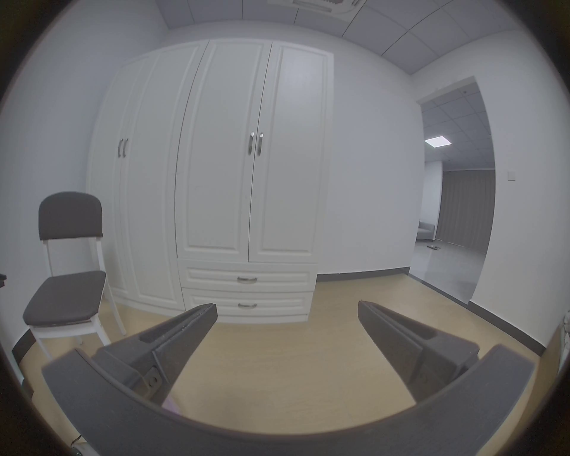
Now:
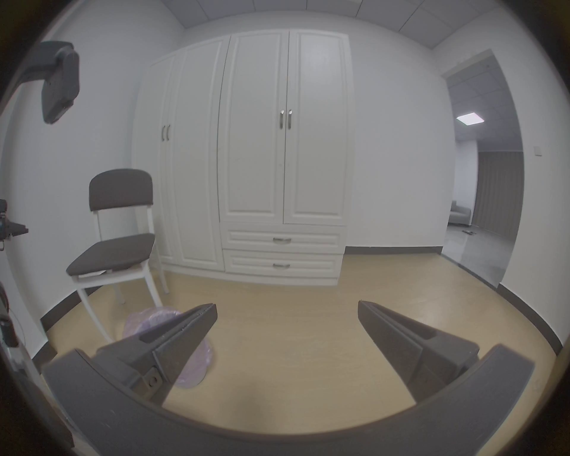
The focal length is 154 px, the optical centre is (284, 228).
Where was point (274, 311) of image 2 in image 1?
[241, 356]
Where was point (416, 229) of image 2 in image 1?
[384, 253]
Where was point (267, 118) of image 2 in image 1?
[234, 141]
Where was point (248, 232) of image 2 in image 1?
[209, 270]
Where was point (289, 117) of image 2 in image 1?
[259, 140]
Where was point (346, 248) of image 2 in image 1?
[318, 276]
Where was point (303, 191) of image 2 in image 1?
[271, 226]
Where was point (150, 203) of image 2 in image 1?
[100, 235]
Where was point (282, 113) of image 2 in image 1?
[252, 136]
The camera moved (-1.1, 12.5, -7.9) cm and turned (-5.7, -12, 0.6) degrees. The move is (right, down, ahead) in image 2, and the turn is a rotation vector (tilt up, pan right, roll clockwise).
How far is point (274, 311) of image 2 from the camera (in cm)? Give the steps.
In image 1: (241, 356)
Lens distortion: too large to triangulate
Estimated depth ~ 80.6 cm
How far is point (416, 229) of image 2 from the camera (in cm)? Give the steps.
In image 1: (384, 253)
Lens distortion: too large to triangulate
Estimated depth ~ 143.9 cm
